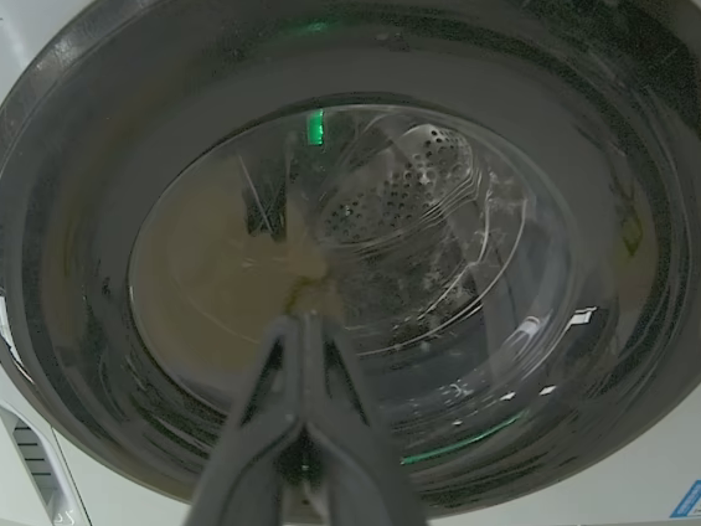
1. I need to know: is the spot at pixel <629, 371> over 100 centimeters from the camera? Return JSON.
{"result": false}
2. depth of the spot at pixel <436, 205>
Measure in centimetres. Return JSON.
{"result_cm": 43.6}
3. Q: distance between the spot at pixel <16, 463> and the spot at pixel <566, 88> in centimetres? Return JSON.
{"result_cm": 53.0}
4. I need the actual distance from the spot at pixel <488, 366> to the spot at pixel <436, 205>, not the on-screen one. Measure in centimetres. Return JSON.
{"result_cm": 16.2}
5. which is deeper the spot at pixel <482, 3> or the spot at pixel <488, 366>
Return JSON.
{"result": "spot at pixel <488, 366>"}
